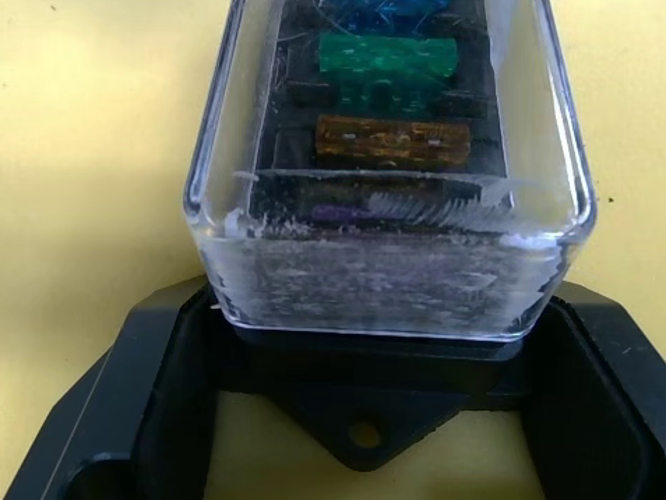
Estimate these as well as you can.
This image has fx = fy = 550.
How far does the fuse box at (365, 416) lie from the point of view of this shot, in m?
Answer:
Estimated at 0.077 m.
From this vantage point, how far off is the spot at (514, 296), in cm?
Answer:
Roughly 6.4 cm.
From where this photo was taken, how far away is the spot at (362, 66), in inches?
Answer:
It's roughly 3.1 in from the lens.
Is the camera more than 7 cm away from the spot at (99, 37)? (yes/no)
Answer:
Yes
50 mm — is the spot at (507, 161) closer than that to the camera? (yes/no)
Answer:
No
